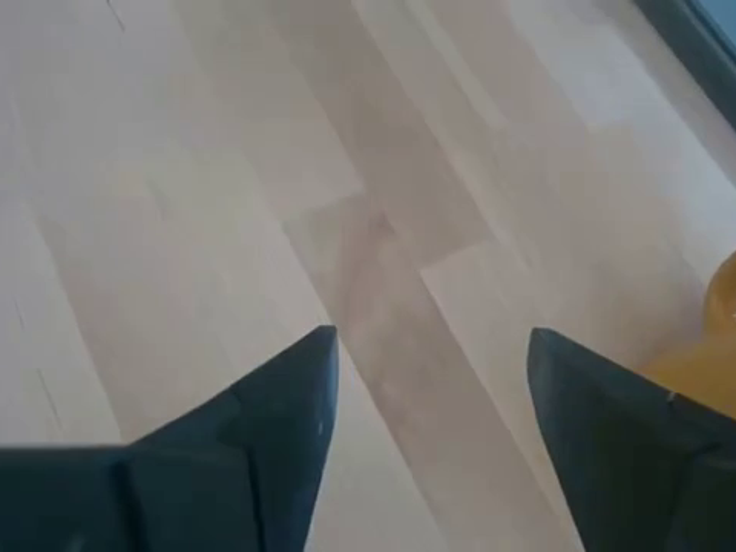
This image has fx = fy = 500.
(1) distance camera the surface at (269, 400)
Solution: around 2.8 inches
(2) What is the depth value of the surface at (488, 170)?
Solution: around 10.3 inches
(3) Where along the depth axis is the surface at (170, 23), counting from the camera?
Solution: around 10.3 inches
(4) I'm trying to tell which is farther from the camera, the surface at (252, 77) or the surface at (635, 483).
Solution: the surface at (252, 77)
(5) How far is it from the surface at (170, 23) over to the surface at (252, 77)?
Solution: around 2.0 inches
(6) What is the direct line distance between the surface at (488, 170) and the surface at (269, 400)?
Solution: around 8.7 inches
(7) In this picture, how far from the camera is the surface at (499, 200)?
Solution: around 10.1 inches
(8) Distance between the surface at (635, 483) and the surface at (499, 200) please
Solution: around 8.1 inches
